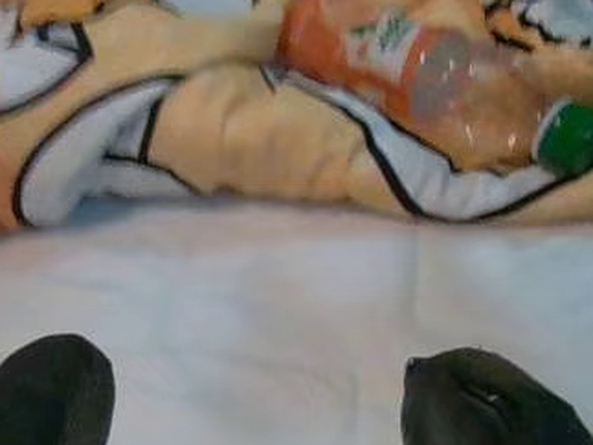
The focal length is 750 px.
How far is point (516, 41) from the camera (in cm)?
38.5
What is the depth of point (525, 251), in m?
0.348
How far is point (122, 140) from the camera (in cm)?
37.0
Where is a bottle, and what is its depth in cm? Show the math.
Pixel: (461, 92)
Edges: (413, 132), (468, 38)
Apparent size = sqrt((468 - 413)^2 + (132 - 38)^2) = 109 px
Actual size: about 5.4 cm
Depth = focal length * actual size / apparent size = 750 * 5.4 / 109 = 37.2 cm
